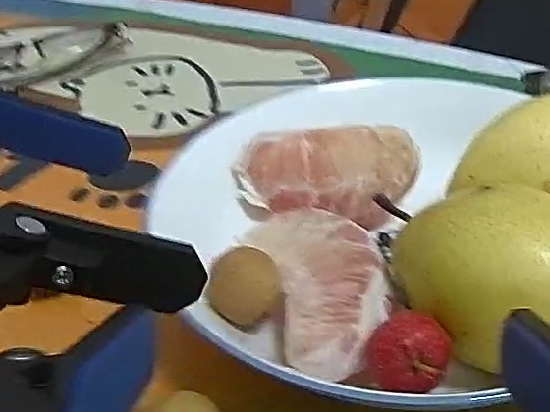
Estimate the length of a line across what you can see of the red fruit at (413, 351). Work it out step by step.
Physical span ≈ 2.5 cm
Endpoints: (366, 351), (450, 351)
Apparent span = 450 − 366 = 84 px
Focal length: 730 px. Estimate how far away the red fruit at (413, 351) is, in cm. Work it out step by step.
Depth = focal length × physical span / apparent span = 730 × 2.5 / 84 = 21.7 cm
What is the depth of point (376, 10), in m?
0.742
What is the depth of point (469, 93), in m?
0.348
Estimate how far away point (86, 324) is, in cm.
26.8
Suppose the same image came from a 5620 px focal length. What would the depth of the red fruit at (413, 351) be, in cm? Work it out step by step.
Depth = focal length × physical span / apparent span = 5620 × 2.5 / 84 = 167.3 cm
